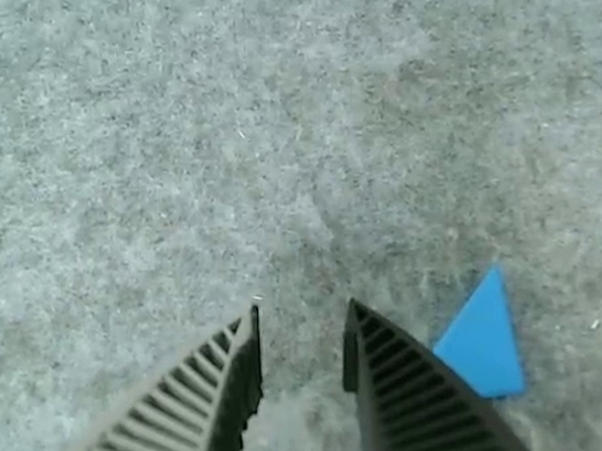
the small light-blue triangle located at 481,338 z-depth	6.3 in
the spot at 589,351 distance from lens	6.5 in
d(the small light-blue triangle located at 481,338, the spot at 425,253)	1.2 in
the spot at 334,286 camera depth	7.0 in
